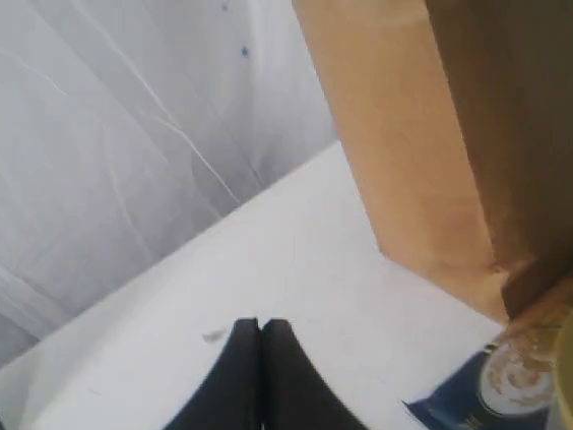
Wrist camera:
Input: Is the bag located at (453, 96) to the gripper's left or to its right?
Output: Right, no doubt.
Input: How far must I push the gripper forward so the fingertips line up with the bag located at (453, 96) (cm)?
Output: The bag located at (453, 96) is 15.8 cm ahead.
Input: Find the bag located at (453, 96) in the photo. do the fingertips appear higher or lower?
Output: The fingertips are lower in the photo.
